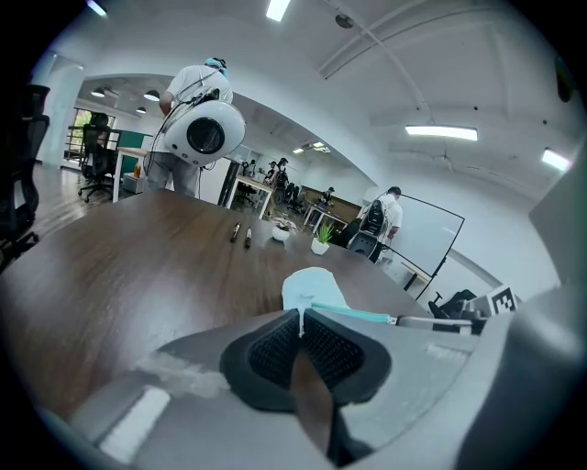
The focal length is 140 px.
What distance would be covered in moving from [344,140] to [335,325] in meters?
3.324

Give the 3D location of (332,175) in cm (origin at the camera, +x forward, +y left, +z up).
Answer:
(487.9, -130.1, 237.1)

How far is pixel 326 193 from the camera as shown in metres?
4.439

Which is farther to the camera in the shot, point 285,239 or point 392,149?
point 392,149

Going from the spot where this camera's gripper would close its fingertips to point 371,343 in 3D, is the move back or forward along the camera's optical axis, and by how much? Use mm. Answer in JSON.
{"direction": "back", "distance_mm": 57}

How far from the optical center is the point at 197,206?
1.399ft

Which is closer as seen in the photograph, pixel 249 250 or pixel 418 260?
pixel 249 250

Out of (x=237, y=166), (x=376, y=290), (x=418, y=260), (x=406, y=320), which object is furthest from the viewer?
(x=237, y=166)

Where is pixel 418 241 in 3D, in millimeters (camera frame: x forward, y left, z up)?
(1529, -1639, -47)

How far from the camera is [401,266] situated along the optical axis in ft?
8.305

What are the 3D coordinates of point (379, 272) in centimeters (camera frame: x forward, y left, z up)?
(69.7, -45.4, -18.9)

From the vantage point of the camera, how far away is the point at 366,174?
2988 millimetres

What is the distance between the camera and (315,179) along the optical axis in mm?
5125

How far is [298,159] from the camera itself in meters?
4.935

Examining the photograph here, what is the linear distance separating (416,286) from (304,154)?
543.2 cm

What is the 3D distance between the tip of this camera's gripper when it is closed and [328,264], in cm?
38.6

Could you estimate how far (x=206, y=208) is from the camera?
1.452 feet

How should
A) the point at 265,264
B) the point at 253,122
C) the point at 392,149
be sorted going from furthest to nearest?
the point at 253,122 > the point at 392,149 > the point at 265,264

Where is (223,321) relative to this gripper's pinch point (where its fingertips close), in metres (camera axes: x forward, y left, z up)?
(0.043, 0.106, -0.056)

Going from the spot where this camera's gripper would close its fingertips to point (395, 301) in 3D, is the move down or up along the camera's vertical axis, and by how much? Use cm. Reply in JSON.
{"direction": "down", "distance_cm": 18.7}

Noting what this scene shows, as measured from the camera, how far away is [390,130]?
232.2 cm

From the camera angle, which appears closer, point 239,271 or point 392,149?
point 239,271

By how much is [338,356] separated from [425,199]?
11.575 feet

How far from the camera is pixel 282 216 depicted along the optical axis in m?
4.289

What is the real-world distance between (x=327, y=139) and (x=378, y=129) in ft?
4.507

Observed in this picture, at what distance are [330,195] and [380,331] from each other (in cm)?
484.9

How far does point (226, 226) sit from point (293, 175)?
17.763 ft
